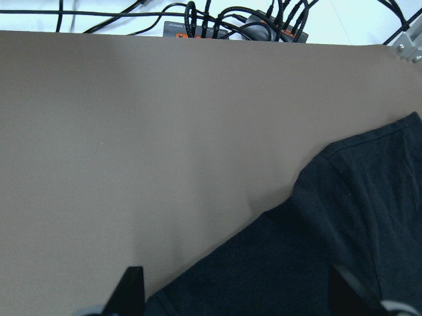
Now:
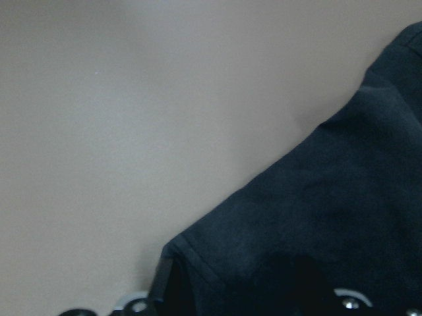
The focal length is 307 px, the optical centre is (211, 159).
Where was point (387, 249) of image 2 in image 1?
out of view
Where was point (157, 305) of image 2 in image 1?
on the gripper
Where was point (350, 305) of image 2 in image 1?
out of view
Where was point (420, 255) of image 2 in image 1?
out of view
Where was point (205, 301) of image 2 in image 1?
out of view
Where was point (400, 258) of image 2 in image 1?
out of view
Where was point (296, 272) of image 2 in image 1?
out of view
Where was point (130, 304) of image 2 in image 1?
on the gripper
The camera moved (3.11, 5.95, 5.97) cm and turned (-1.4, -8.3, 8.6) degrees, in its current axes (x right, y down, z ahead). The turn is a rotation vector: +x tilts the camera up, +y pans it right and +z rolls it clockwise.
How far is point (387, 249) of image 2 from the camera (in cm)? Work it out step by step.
Same point in image 1: out of view, so can't triangulate
Depth by eye ≈ 17.9 cm
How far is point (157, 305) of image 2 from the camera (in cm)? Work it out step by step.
Same point in image 1: it moves with the camera, so can't triangulate
Depth by eye ≈ 11.7 cm
